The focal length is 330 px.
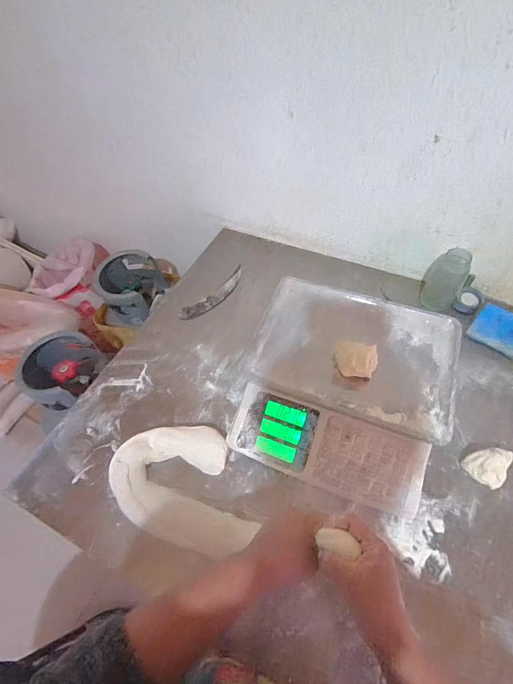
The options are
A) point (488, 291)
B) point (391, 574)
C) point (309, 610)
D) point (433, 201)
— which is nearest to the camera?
point (391, 574)

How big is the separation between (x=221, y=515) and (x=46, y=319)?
0.938 meters

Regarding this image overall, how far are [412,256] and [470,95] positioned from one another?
313 mm

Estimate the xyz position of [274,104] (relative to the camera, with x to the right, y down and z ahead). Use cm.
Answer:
(3.7, -47.8, 65.3)

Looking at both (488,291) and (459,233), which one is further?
(488,291)

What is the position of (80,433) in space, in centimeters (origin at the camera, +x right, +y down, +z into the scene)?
(-33.8, 17.5, 62.4)

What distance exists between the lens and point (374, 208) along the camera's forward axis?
2.382 feet

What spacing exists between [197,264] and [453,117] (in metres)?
0.617

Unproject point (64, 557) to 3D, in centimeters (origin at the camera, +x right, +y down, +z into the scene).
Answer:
(-96.2, 107.9, 162.7)

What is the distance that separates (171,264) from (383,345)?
3.102 feet

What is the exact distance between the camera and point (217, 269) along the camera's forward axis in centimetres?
85.5

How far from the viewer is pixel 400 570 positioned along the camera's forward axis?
48.2 cm

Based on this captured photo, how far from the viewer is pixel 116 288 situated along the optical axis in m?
1.039

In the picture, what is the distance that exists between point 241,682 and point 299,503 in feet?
0.727

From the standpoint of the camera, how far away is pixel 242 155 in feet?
2.566

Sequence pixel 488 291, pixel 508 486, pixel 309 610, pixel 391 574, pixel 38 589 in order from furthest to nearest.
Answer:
pixel 38 589 > pixel 488 291 > pixel 508 486 > pixel 309 610 > pixel 391 574

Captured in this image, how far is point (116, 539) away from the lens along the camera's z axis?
1.705ft

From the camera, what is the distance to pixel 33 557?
1573 millimetres

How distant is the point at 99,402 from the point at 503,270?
896 millimetres

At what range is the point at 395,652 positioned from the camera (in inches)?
11.59

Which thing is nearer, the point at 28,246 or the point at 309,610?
the point at 309,610

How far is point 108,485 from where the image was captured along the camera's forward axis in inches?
21.77

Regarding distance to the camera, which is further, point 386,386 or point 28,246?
point 28,246
